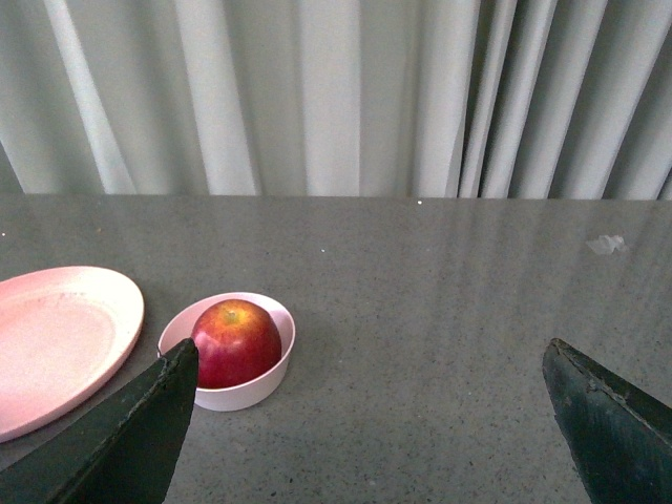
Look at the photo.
Question: Which is closer to the hand's fingertips, the plate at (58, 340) or the bowl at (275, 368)?
Answer: the bowl

Question: How distant is the apple from the gripper fingertips?
Answer: 254 millimetres

